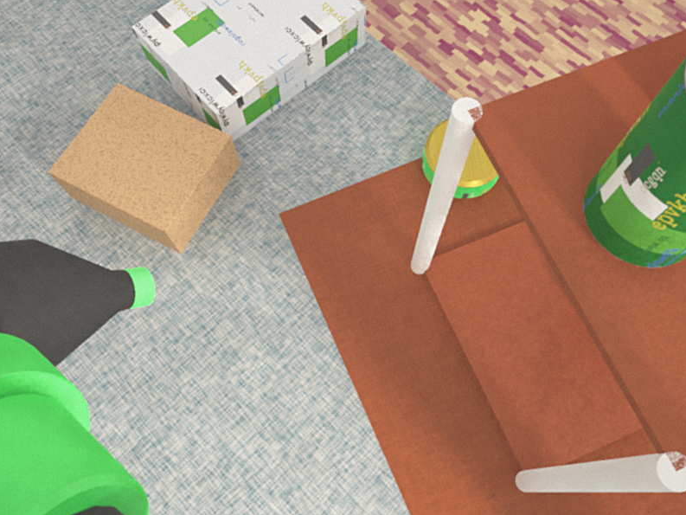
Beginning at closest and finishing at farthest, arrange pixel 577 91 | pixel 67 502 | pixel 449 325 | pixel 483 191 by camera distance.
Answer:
pixel 67 502, pixel 577 91, pixel 449 325, pixel 483 191

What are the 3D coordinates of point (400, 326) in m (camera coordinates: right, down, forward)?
(0.058, 0.069, 0.610)

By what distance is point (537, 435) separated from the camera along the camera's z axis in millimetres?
564

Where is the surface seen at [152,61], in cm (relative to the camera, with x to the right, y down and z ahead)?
(-21.7, -22.4, 70.1)

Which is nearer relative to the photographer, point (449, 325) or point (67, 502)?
point (67, 502)

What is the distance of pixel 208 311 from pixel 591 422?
0.382 m

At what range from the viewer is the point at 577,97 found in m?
0.378

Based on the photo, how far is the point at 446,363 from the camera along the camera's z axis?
59.6 centimetres

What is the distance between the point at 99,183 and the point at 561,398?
19.33 inches

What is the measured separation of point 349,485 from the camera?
559mm

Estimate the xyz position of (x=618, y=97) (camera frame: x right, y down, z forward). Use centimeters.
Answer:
(16.9, -9.8, 37.8)

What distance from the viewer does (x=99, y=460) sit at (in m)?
0.238

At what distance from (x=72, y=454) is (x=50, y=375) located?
0.055 m

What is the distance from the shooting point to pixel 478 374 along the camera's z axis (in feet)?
1.919

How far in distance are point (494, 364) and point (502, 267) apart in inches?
3.93

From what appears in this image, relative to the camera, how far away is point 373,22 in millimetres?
1778

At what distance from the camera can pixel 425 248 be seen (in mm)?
565

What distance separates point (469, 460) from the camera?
0.564 meters

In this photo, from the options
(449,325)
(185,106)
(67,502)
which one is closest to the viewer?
(67,502)

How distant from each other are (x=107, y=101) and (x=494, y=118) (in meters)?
0.437

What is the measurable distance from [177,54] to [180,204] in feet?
0.577

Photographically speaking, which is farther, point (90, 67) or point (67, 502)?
point (90, 67)
